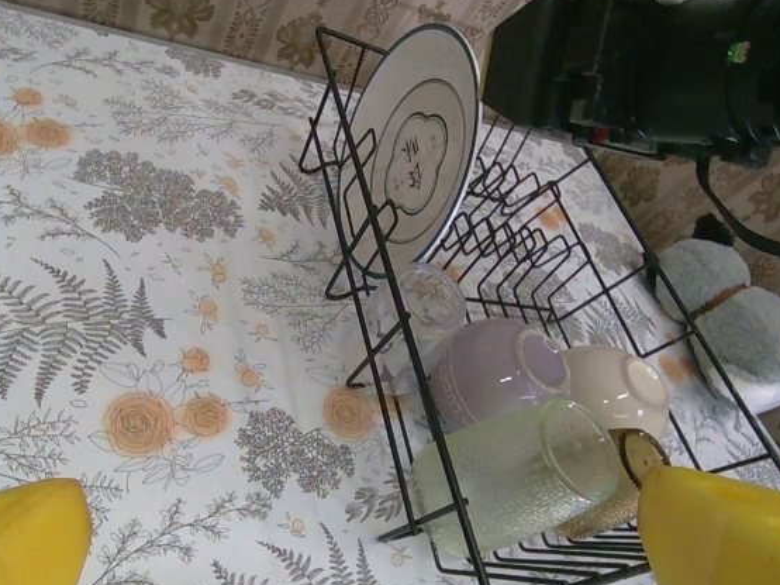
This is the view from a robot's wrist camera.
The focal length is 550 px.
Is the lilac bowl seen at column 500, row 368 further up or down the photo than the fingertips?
Up
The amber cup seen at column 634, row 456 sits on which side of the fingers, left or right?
Right
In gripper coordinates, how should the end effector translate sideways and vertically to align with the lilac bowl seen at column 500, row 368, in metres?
Right: 0.104 m, down: 0.142 m
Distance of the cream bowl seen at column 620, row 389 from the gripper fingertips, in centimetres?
Around 40.5 cm
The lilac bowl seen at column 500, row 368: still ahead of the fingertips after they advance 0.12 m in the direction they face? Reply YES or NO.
YES
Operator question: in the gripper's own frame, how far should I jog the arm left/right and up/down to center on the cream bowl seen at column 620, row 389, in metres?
Right: 0.213 m, down: 0.184 m
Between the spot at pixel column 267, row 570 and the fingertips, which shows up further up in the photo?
The fingertips
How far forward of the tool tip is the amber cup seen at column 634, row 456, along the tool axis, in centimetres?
Around 21.8 cm
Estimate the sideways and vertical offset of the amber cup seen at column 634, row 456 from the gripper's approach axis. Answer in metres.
Right: 0.191 m, down: 0.186 m
